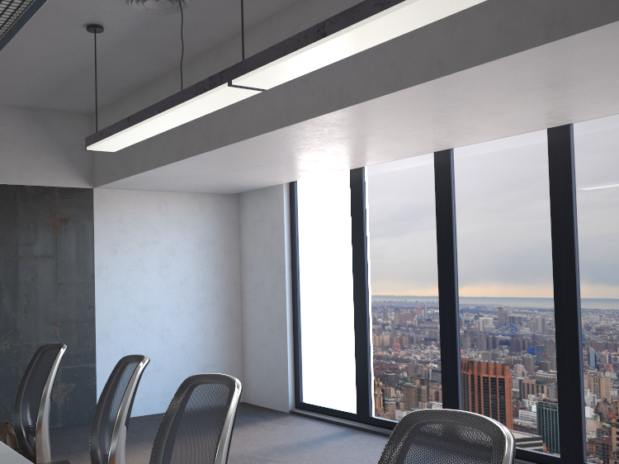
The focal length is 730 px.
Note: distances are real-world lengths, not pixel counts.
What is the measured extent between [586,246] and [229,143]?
2.73 meters

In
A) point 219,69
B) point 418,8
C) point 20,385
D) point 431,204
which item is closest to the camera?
point 418,8

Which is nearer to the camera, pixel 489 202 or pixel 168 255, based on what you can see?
pixel 489 202

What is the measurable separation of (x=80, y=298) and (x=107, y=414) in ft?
15.4

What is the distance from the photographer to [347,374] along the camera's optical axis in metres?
7.48

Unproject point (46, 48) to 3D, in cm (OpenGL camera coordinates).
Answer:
(-205, 144, -565)

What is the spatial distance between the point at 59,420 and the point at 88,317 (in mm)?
1118

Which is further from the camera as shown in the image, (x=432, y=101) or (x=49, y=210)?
(x=49, y=210)

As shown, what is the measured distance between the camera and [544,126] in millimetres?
5321

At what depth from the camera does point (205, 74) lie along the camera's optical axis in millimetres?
5923

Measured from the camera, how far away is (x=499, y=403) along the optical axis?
596 centimetres

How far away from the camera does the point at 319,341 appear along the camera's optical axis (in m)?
7.85

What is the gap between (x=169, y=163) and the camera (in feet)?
21.1

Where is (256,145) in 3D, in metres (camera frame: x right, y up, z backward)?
(-0.41, 0.67, -5.67)

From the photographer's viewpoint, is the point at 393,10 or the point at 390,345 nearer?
the point at 393,10

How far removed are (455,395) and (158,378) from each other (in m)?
3.56

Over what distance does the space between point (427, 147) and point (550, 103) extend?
4.99 ft

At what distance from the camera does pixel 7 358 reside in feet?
23.8

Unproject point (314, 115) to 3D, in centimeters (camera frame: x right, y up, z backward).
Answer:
(3, 75, -475)

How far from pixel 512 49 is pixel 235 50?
2.57 meters

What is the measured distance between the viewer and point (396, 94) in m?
4.21

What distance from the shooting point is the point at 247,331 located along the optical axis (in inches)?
348

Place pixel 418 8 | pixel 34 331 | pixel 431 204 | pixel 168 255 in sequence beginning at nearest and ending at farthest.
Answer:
pixel 418 8
pixel 431 204
pixel 34 331
pixel 168 255
